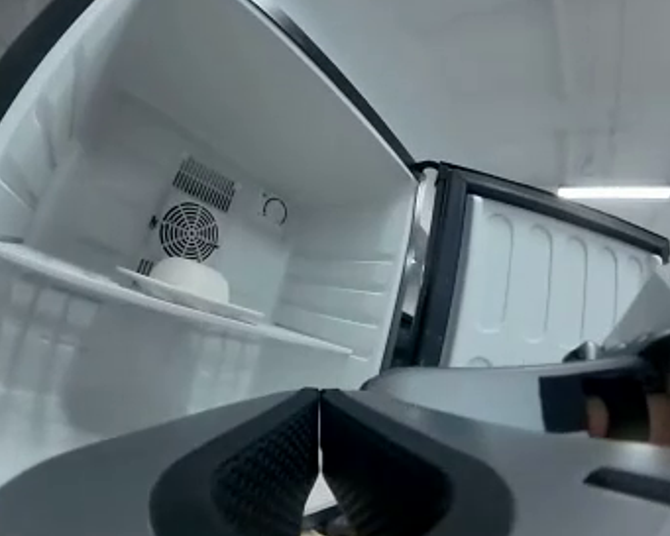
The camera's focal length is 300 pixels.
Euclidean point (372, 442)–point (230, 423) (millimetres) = 42
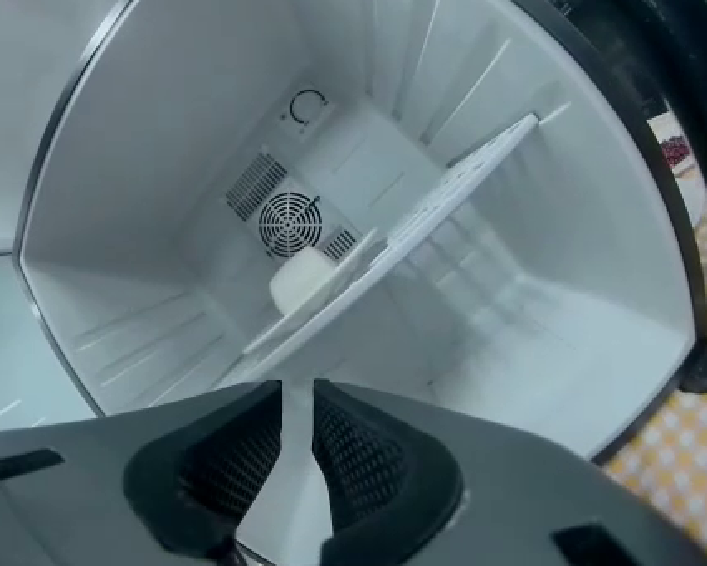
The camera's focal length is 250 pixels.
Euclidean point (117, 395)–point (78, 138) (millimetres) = 221
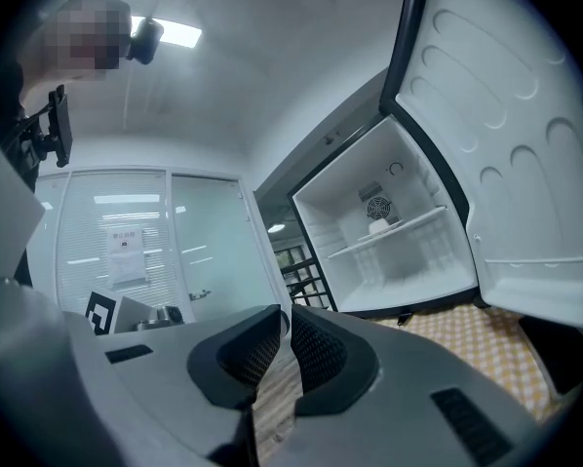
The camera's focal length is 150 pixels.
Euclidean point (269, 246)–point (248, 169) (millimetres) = 1160
